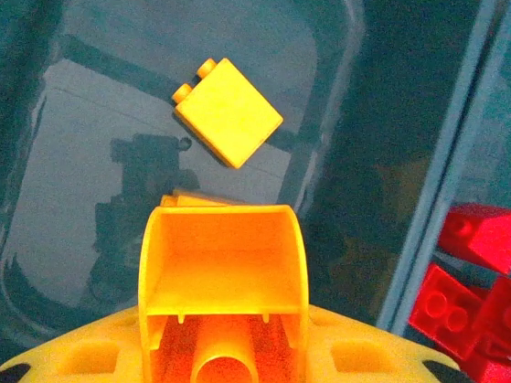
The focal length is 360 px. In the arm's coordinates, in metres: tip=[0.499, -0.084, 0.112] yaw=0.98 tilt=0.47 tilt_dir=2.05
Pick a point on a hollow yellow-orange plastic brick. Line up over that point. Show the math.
Hollow yellow-orange plastic brick: at (222, 260)
Spot straight below the gripper: (224, 324)
Error right in the picture: about 0.000 m
Error up in the picture: about 0.017 m
Picture right, in the arm's axes = (cos(yaw), sin(yaw)) = (cos(0.98), sin(0.98)) = (0.557, 0.830)
Picture up, in the arm's axes = (-sin(yaw), cos(yaw)) = (-0.830, 0.557)
Move = error right * picture right + error up * picture up = 0.000 * (0.557, 0.830) + 0.017 * (-0.830, 0.557) = (-0.014, 0.009) m
New position = tip + move = (0.499, -0.084) + (-0.014, 0.009) = (0.485, -0.075) m
Length of the move = sqrt((-0.014)^2 + 0.009^2) = 0.017 m
Lined up before the move (within 0.02 m)? 0.017 < 0.02, so yes
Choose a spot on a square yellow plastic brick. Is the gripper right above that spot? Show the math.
Square yellow plastic brick: at (228, 114)
Spot straight below the gripper: (224, 324)
Error right in the picture: about 0.019 m
Error up in the picture: about 0.065 m
Picture right, in the arm's axes = (cos(yaw), sin(yaw)) = (cos(0.98), sin(0.98)) = (0.557, 0.830)
Picture up, in the arm's axes = (-sin(yaw), cos(yaw)) = (-0.830, 0.557)
Move = error right * picture right + error up * picture up = 0.019 * (0.557, 0.830) + 0.065 * (-0.830, 0.557) = (-0.043, 0.052) m
New position = tip + move = (0.499, -0.084) + (-0.043, 0.052) = (0.456, -0.032) m
Length of the move = sqrt((-0.043)^2 + 0.052^2) = 0.067 m
Lined up (within 0.02 m)? 0.067 >= 0.02, so no
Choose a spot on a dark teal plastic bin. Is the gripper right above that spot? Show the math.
Dark teal plastic bin: at (62, 169)
Spot straight below the gripper: (224, 324)
Error right in the picture: about -0.053 m
Error up in the picture: about 0.041 m
Picture right, in the arm's axes = (cos(yaw), sin(yaw)) = (cos(0.98), sin(0.98)) = (0.557, 0.830)
Picture up, in the arm's axes = (-sin(yaw), cos(yaw)) = (-0.830, 0.557)
Move = error right * picture right + error up * picture up = -0.053 * (0.557, 0.830) + 0.041 * (-0.830, 0.557) = (-0.064, -0.021) m
New position = tip + move = (0.499, -0.084) + (-0.064, -0.021) = (0.435, -0.105) m
Length of the move = sqrt((-0.064)^2 + (-0.021)^2) = 0.067 m
Lined up (within 0.02 m)? 0.067 >= 0.02, so no
